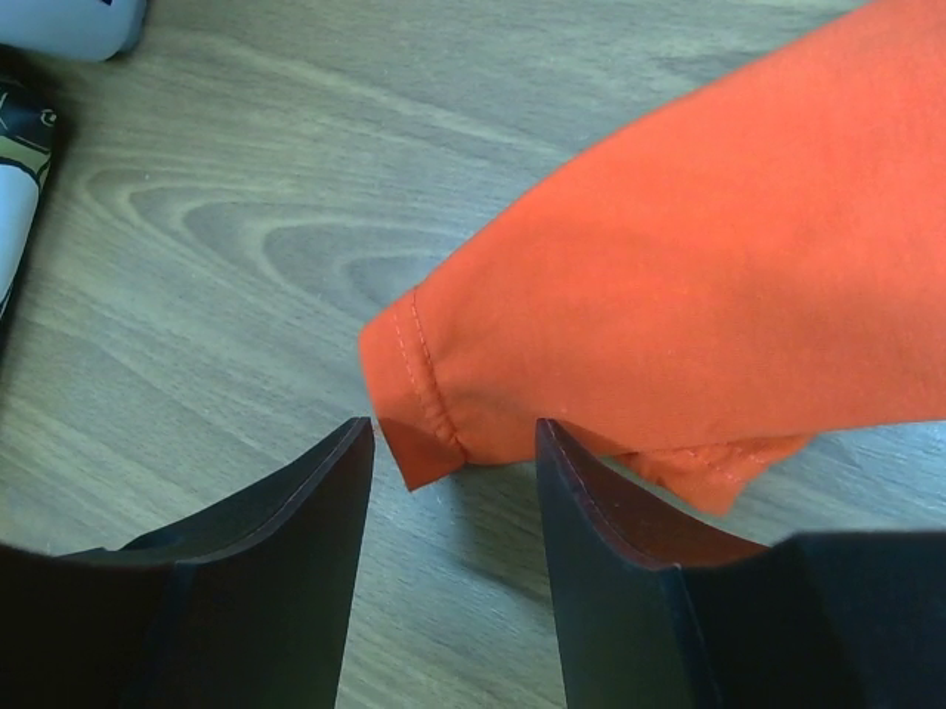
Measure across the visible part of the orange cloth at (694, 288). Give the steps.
Real size ≈ 8.6 cm
Opposite edges: (626, 127), (769, 465)
Size in pixels = sqrt((769 - 626)^2 + (465 - 127)^2) = 367 px
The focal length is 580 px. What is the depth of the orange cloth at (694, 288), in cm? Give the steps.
Distance = focal length * real size / size in pixels = 580 * 8.6 / 367 = 13.6 cm
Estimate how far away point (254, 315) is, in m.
0.188
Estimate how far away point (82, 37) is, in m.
0.186
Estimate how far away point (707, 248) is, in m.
0.127
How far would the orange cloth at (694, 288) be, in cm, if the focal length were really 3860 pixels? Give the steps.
Distance = focal length * real size / size in pixels = 3860 * 8.6 / 367 = 90.5 cm
